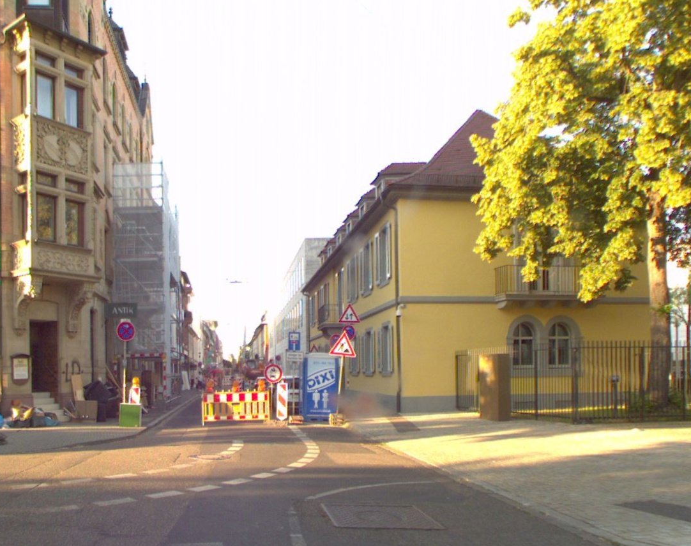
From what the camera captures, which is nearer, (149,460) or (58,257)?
(149,460)

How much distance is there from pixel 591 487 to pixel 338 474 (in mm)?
3396

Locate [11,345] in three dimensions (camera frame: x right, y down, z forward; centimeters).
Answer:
(-1005, 201, 1705)

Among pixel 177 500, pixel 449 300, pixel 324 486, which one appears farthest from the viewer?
pixel 449 300

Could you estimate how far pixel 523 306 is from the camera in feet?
80.7

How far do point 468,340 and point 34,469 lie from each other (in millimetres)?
17387

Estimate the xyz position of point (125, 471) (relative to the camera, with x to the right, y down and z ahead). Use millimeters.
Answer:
(-3447, 3050, 8983)

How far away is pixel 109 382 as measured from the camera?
76.5 feet

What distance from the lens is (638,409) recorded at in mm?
19316

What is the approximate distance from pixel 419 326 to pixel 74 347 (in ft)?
39.8

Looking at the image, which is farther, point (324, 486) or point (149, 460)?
point (149, 460)

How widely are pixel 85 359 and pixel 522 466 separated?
1448cm

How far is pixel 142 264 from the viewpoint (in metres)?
25.2

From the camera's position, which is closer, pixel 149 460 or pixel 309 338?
pixel 149 460

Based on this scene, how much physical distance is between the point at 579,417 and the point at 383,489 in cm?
1243

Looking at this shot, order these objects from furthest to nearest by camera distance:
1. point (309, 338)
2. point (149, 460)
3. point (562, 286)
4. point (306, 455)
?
point (309, 338), point (562, 286), point (306, 455), point (149, 460)

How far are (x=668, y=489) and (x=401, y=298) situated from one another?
47.9 feet

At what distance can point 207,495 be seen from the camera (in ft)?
23.9

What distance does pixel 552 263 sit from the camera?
2120cm

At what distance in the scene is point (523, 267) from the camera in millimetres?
24846

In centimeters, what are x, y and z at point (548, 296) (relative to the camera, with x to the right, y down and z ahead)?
(689, 99, 2430)

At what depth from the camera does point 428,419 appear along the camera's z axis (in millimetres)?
20318

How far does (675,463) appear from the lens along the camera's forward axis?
10934 mm
